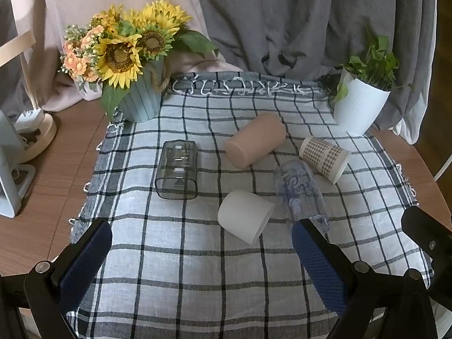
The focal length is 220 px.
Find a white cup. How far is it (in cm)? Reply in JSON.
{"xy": [246, 216], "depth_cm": 28.3}
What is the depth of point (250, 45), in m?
0.513
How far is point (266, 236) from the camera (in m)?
0.320
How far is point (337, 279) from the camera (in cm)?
6.0
